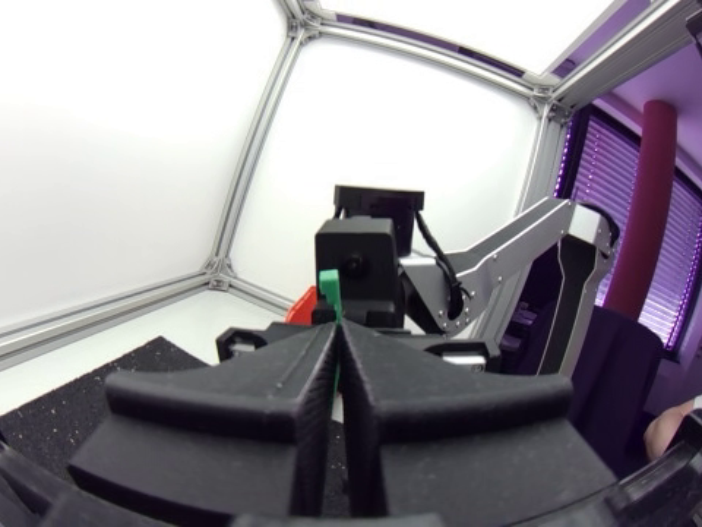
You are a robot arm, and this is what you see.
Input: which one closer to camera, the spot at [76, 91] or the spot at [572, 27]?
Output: The nearer one is the spot at [76, 91].
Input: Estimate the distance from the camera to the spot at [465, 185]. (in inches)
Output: That's 30.7 inches.
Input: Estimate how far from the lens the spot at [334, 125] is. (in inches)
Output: The spot at [334, 125] sits about 31.3 inches away.
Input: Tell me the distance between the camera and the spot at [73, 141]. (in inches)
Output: 12.1 inches from the camera.
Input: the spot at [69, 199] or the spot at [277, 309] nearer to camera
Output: Looks like the spot at [69, 199].
